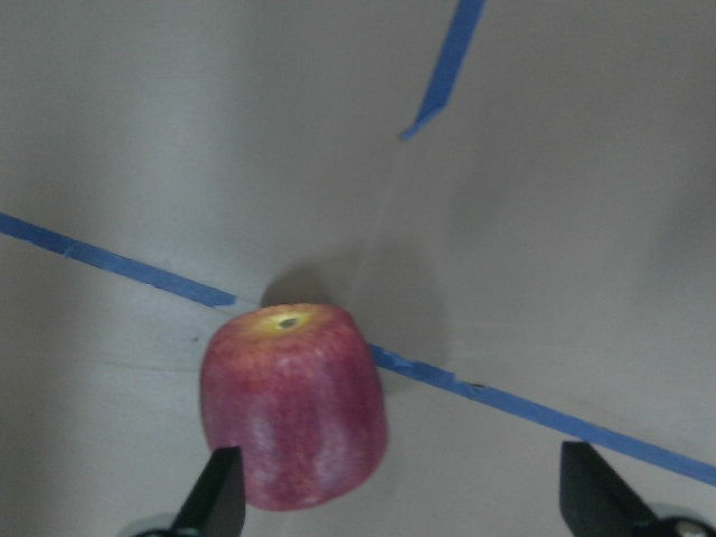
<question>How far from the camera would you say the surface at (208, 129) is, in centimetres? No need to be exact. Digits only.</question>
<answer>22</answer>
<question>need distance the surface at (601, 431) to the surface at (319, 265)
Answer in centimetres. No need to be exact. Digits only.</question>
<answer>16</answer>
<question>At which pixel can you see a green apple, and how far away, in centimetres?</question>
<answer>green apple not visible</answer>
<question>Guess how far the apple is from the lens. Answer in centimetres. No need to be exact. Digits only.</question>
<answer>19</answer>
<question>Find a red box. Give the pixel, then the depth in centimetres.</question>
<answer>no red box in this image</answer>
